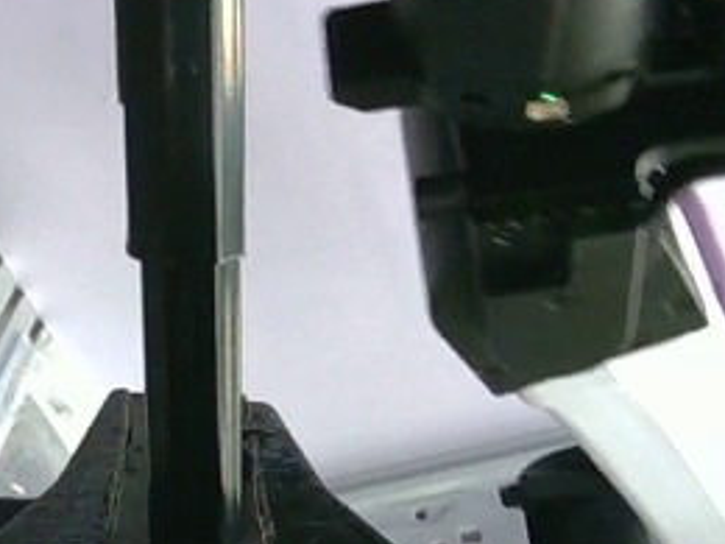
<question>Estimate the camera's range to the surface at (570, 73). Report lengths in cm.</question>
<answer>21.7 cm</answer>
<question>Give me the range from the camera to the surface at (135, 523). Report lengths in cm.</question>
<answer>9.3 cm</answer>
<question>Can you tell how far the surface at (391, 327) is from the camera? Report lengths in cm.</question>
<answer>76.6 cm</answer>
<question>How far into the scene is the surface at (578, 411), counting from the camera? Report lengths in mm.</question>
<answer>317 mm</answer>
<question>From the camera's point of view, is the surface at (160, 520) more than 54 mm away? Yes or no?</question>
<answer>yes</answer>
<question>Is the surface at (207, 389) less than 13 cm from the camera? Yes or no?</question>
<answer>yes</answer>
